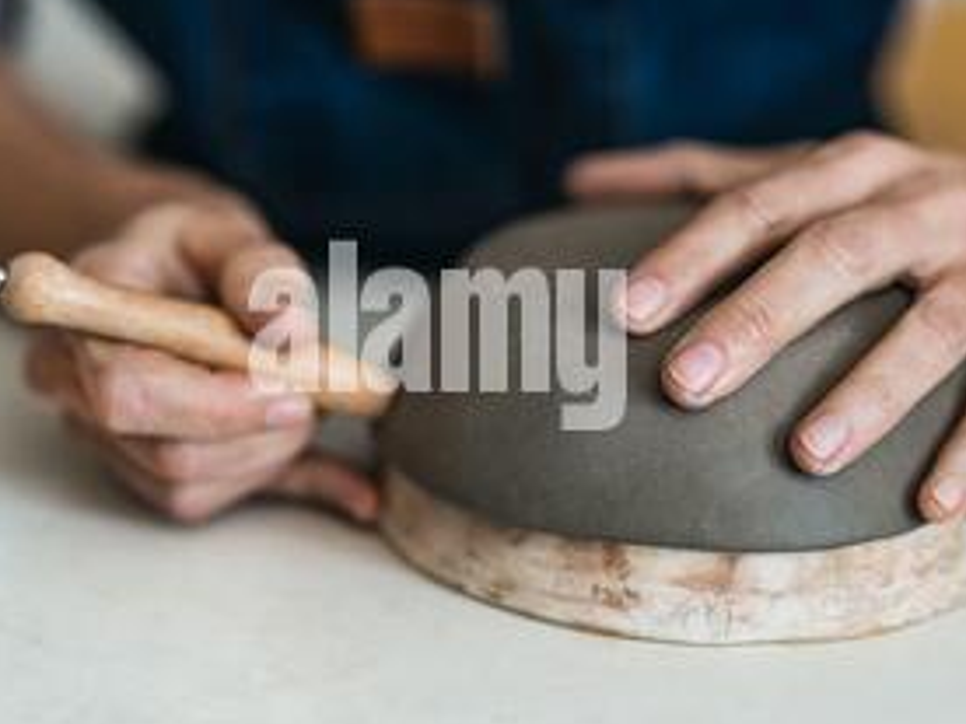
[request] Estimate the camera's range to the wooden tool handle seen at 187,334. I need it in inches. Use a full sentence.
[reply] The depth of the wooden tool handle seen at 187,334 is 34 inches.
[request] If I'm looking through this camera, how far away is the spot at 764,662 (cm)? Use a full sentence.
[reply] The camera is separated from the spot at 764,662 by 83 centimeters.
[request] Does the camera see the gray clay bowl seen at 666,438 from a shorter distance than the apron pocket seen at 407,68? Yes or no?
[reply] yes
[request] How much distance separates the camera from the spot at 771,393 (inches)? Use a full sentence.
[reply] Looking through the camera, the spot at 771,393 is about 32 inches away.
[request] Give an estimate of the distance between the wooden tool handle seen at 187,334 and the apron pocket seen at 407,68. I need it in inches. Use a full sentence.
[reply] A straight line from the wooden tool handle seen at 187,334 to the apron pocket seen at 407,68 would be 12 inches long.
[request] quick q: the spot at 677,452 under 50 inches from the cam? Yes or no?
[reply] yes
